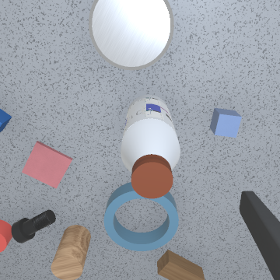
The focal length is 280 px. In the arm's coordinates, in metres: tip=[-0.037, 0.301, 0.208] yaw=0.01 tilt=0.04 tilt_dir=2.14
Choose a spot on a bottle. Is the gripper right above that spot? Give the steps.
Bottle: at (150, 146)
Going straight down, the gripper lands at: (134, 92)
Offset right in the image: about 0.016 m
Offset up in the image: about -0.013 m
Image right, in the arm's axes = (cos(yaw), sin(yaw)) = (cos(0.01), sin(0.01)) = (1.000, 0.010)
Image up, in the arm's axes = (-sin(yaw), cos(yaw)) = (-0.010, 1.000)
Move = offset right * image right + offset up * image up = 0.016 * (1.000, 0.010) + (-0.013) * (-0.010, 1.000) = (0.016, -0.013) m
New position = tip + move = (-0.037, 0.301) + (0.016, -0.013) = (-0.021, 0.288) m
Distance to move = sqrt(0.016^2 + (-0.013)^2) = 0.021 m
Lined up (within 0.02 m)? 0.021 >= 0.02, so no
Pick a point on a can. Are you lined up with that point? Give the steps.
Can: at (131, 31)
Going straight down, the gripper lands at: (134, 92)
Offset right in the image: about 0.001 m
Offset up in the image: about 0.069 m
Image right, in the arm's axes = (cos(yaw), sin(yaw)) = (cos(0.01), sin(0.01)) = (1.000, 0.010)
Image up, in the arm's axes = (-sin(yaw), cos(yaw)) = (-0.010, 1.000)
Move = offset right * image right + offset up * image up = 0.001 * (1.000, 0.010) + 0.069 * (-0.010, 1.000) = (0.000, 0.069) m
New position = tip + move = (-0.037, 0.301) + (0.000, 0.069) = (-0.037, 0.370) m
Distance to move = sqrt(0.000^2 + 0.069^2) = 0.069 m
Lined up (within 0.02 m)? 0.069 >= 0.02, so no
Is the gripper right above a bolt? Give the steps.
Bolt: at (30, 226)
Going straight down, the gripper lands at: (134, 92)
Offset right in the image: about -0.145 m
Offset up in the image: about -0.176 m
Image right, in the arm's axes = (cos(yaw), sin(yaw)) = (cos(0.01), sin(0.01)) = (1.000, 0.010)
Image up, in the arm's axes = (-sin(yaw), cos(yaw)) = (-0.010, 1.000)
Move = offset right * image right + offset up * image up = -0.145 * (1.000, 0.010) + (-0.176) * (-0.010, 1.000) = (-0.143, -0.177) m
New position = tip + move = (-0.037, 0.301) + (-0.143, -0.177) = (-0.180, 0.124) m
Distance to move = sqrt((-0.143)^2 + (-0.177)^2) = 0.228 m
Lined up (within 0.02 m)? 0.228 >= 0.02, so no
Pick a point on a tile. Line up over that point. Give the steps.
Tile: at (47, 165)
Going straight down, the gripper lands at: (134, 92)
Offset right in the image: about -0.117 m
Offset up in the image: about -0.093 m
Image right, in the arm's axes = (cos(yaw), sin(yaw)) = (cos(0.01), sin(0.01)) = (1.000, 0.010)
Image up, in the arm's axes = (-sin(yaw), cos(yaw)) = (-0.010, 1.000)
Move = offset right * image right + offset up * image up = -0.117 * (1.000, 0.010) + (-0.093) * (-0.010, 1.000) = (-0.116, -0.094) m
New position = tip + move = (-0.037, 0.301) + (-0.116, -0.094) = (-0.153, 0.207) m
Distance to move = sqrt((-0.116)^2 + (-0.094)^2) = 0.149 m
Lined up before the move (within 0.02 m)? 0.149 >= 0.02, so no
